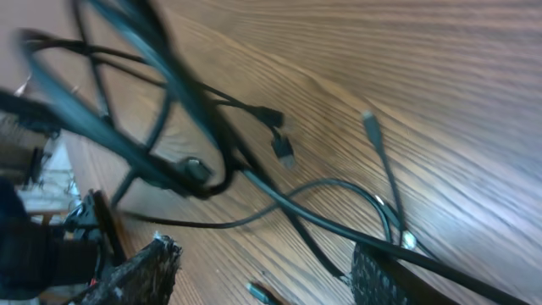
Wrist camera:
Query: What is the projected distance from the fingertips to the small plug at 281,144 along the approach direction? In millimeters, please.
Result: The axial distance from the jaws to the small plug at 281,144 is 211 mm.
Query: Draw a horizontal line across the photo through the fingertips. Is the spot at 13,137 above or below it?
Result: In the photo, the spot at 13,137 is above the fingertips.
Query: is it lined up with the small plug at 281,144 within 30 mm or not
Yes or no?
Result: no
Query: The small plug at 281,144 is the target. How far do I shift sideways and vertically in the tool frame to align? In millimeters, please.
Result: In the gripper frame, pointing the fingers straight at the small plug at 281,144 calls for a shift of 13 mm right and 49 mm down.
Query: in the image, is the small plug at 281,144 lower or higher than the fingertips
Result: In the image, the small plug at 281,144 appears higher than the fingertips.
